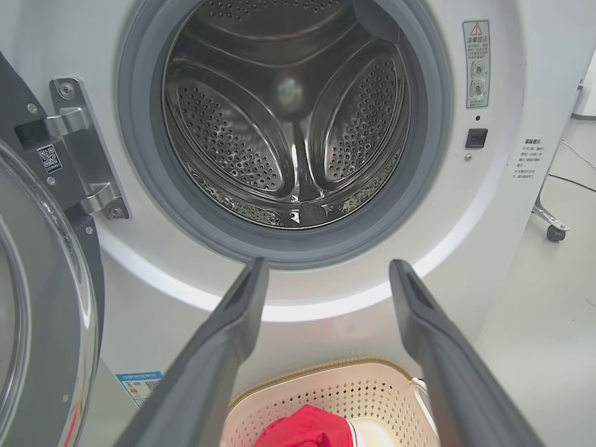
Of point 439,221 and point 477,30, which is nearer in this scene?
point 477,30

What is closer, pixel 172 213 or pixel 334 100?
pixel 172 213

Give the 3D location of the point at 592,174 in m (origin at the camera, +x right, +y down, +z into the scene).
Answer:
(1.531, -0.263, 1.386)

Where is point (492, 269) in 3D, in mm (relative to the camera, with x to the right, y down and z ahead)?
(263, 62, 378)

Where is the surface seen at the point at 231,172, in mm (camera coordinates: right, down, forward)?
(-146, -112, 710)

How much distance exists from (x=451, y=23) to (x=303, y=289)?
327 mm

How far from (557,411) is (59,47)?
2.713ft

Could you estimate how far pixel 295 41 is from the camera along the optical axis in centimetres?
56.3

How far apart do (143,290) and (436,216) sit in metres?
0.356

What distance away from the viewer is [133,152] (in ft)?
1.012

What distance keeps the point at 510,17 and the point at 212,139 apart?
0.567 meters

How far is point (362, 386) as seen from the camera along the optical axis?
44.1 cm

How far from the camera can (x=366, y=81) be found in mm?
567

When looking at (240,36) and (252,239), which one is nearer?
(252,239)

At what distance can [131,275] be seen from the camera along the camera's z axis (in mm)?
356

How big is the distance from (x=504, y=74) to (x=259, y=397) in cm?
47.2

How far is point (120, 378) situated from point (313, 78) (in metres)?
0.593

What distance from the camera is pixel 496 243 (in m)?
0.355

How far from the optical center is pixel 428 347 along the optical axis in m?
0.066

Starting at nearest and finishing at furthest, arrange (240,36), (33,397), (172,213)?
1. (33,397)
2. (172,213)
3. (240,36)

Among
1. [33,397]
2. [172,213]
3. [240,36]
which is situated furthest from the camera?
[240,36]

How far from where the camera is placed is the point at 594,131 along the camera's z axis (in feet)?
7.103

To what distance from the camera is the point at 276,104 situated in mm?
632
